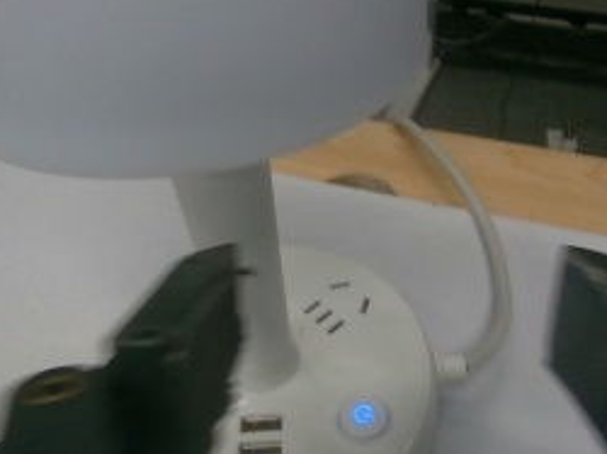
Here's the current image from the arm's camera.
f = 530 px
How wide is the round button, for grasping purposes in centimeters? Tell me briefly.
Roughly 1.5 centimeters.
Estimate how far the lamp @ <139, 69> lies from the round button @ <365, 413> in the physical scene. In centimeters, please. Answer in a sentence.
The distance is about 13.0 centimeters.
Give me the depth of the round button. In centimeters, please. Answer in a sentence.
The depth is 16.7 centimeters.
